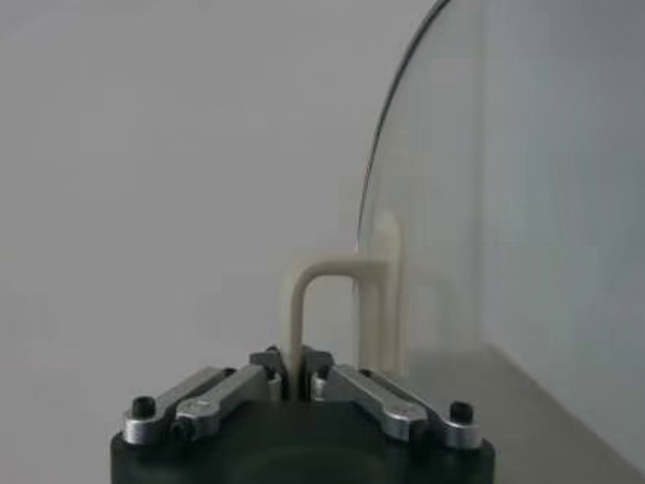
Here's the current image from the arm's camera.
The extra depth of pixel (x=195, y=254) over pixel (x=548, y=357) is 0.11 metres.
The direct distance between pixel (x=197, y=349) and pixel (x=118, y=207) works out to 0.20 metres.
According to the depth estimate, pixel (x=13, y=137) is 0.54 metres from the camera.
